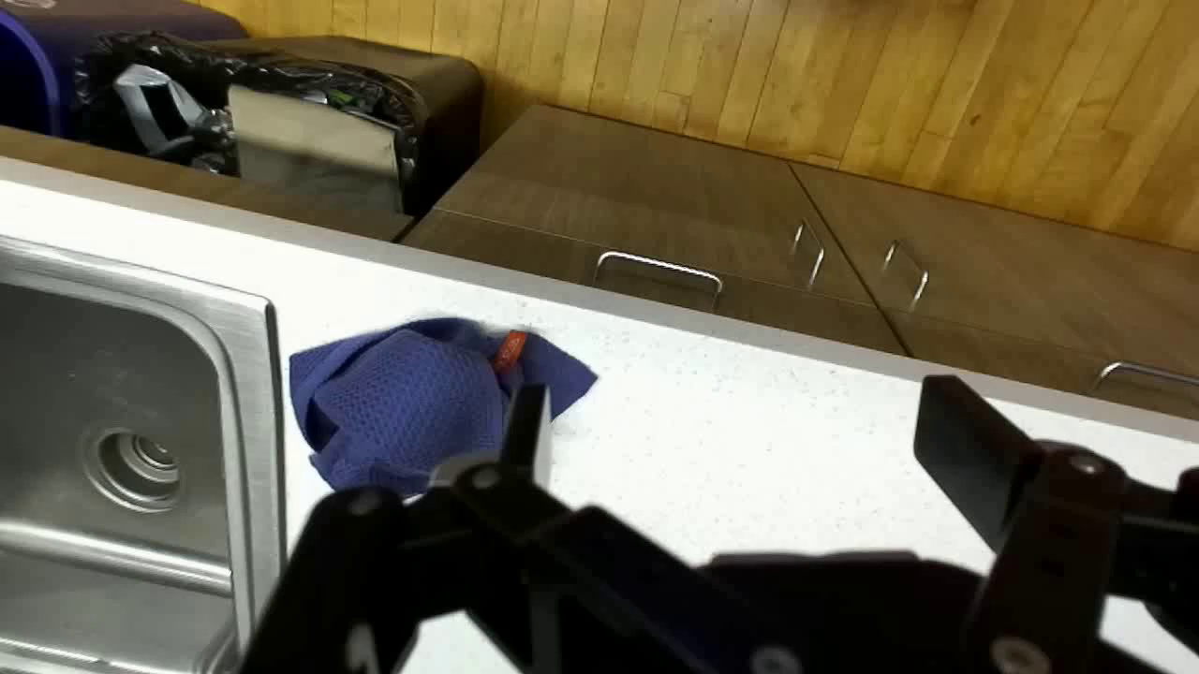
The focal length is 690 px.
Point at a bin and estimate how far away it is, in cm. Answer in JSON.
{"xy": [454, 104], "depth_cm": 93.7}
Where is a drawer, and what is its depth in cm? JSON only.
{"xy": [544, 248], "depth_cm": 57.8}
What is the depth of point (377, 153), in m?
0.764
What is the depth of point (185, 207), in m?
0.446
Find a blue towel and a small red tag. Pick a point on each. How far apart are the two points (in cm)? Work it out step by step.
Blue towel: pixel (402, 402), depth ≈ 40.0 cm
Small red tag: pixel (510, 351), depth ≈ 44.4 cm
Gap across the image ≈ 6.3 cm
Depth gap = 44.4 - 40.0 = 4.4 cm
Total distance = sqrt(gap across the image^2 + depth gap^2) = sqrt(6.3^2 + 4.4^2) = 7.7 cm
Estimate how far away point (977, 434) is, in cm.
13.6
